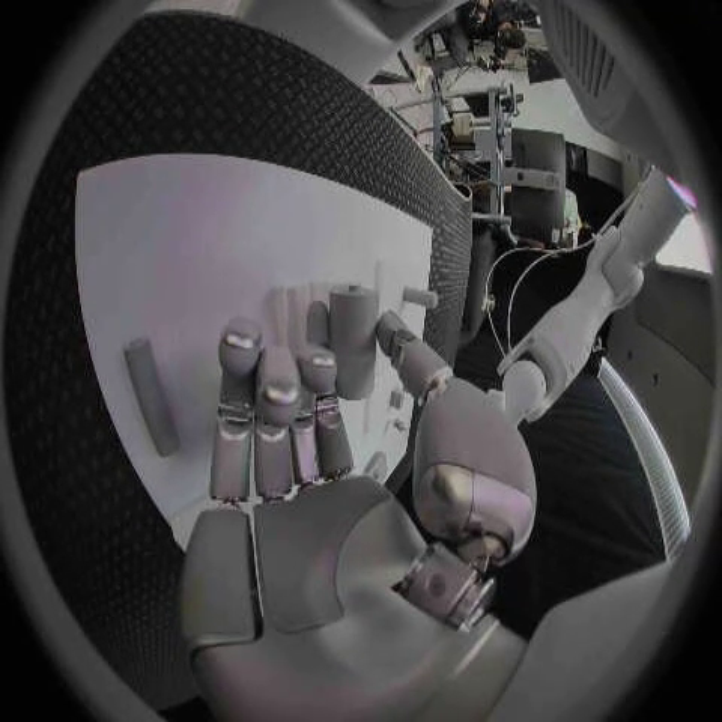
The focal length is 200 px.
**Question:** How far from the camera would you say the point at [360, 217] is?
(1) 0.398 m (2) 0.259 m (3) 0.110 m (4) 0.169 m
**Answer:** (4)

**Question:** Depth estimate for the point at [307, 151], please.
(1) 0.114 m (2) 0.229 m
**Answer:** (1)

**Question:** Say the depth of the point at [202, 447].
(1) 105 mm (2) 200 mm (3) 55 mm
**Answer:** (1)

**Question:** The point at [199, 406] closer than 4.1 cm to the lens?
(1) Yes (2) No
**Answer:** (2)

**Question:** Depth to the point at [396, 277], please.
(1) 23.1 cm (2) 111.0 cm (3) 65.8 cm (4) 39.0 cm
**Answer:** (1)

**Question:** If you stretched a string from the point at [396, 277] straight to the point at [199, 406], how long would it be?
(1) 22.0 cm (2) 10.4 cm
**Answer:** (1)

